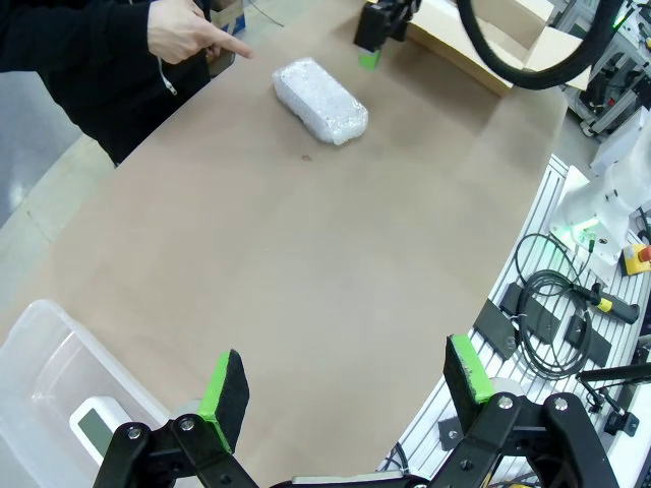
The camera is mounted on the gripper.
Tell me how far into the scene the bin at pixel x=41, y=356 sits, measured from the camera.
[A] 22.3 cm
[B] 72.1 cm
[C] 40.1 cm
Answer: C
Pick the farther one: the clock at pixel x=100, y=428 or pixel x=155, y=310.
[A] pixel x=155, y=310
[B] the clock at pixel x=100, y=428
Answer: A
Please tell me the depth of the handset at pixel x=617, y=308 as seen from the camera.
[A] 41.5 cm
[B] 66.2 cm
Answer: B
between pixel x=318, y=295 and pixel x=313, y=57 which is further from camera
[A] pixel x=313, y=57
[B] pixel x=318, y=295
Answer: A
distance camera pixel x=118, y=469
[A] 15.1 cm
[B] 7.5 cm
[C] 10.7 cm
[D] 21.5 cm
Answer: B
